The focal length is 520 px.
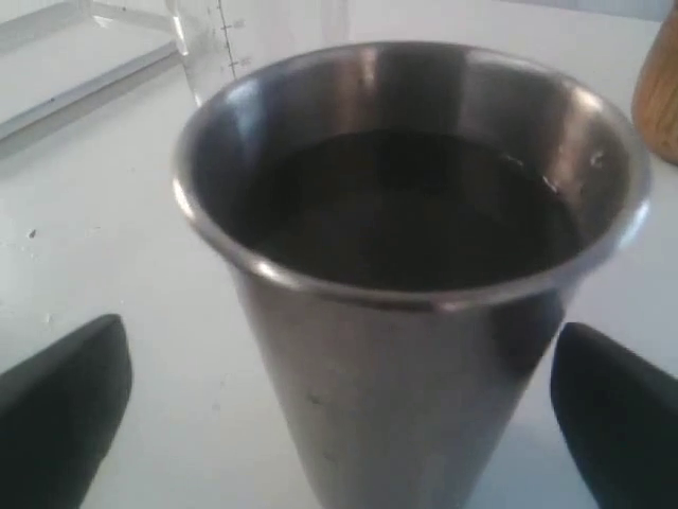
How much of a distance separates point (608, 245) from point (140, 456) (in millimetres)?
167

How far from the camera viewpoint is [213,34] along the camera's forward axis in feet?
0.791

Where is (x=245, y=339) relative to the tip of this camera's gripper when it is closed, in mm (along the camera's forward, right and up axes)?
(98, -40, -12)

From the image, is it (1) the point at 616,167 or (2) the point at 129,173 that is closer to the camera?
(1) the point at 616,167

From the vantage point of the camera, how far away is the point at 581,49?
42.0 cm

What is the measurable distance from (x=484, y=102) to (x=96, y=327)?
4.20 inches

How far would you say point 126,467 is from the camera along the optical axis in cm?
18.0

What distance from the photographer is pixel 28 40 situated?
486 millimetres

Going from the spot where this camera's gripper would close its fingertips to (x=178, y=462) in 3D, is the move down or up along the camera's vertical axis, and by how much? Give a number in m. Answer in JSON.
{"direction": "down", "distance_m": 0.045}

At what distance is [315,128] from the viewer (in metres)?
0.146

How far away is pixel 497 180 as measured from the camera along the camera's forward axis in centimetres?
14.1

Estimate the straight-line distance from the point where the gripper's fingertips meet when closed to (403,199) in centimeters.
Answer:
5.5

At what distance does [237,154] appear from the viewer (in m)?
0.127

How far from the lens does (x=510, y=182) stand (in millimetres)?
138

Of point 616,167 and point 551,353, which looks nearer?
point 616,167

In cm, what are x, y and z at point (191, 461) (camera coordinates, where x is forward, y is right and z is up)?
(18.0, -5.0, -7.9)

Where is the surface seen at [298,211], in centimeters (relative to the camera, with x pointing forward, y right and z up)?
(14.4, -1.1, 0.5)

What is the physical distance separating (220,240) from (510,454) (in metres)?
0.139

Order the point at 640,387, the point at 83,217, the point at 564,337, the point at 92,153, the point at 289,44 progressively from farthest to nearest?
the point at 92,153, the point at 83,217, the point at 289,44, the point at 564,337, the point at 640,387

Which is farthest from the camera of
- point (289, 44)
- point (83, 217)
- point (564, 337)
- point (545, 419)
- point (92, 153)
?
point (92, 153)

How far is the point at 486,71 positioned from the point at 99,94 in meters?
0.341

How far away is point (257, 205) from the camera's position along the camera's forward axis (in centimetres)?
13.5

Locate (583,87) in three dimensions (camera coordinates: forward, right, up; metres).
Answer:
(0.115, 0.053, 0.031)

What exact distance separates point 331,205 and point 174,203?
171 millimetres

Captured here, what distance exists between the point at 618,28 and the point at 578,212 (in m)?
0.418

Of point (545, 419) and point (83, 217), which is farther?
point (83, 217)

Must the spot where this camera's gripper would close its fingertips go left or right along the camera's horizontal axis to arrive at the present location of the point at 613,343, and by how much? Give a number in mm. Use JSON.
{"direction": "right", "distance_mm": 54}
